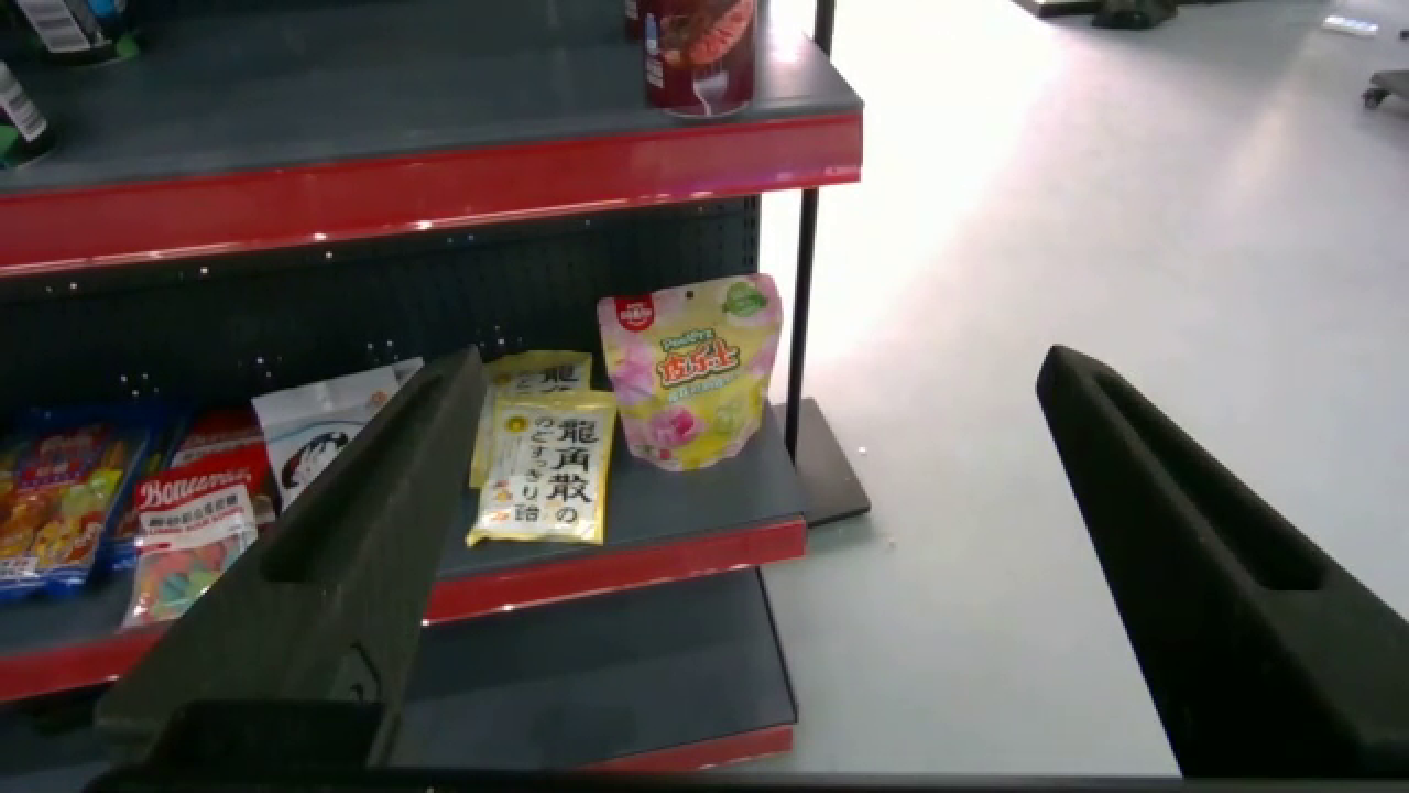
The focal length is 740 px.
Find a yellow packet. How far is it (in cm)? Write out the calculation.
Location: (551, 463)
Edge pixels: (489, 464), (606, 475)
Apparent size = sqrt((606 - 489)^2 + (475 - 464)^2) = 118 px
Physical size ≈ 12.2 cm
Depth = focal length * physical size / apparent size = 740 * 12.2 / 118 = 76.5 cm
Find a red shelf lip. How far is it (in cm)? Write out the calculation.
Location: (276, 208)
Edge pixels: (427, 154), (435, 231)
Apparent size = sqrt((435 - 427)^2 + (231 - 154)^2) = 77 px
Physical size ≈ 4.1 cm
Depth = focal length * physical size / apparent size = 740 * 4.1 / 77 = 39.4 cm
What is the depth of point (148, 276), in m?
0.772
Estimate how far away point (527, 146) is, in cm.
41.0
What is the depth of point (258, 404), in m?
0.776
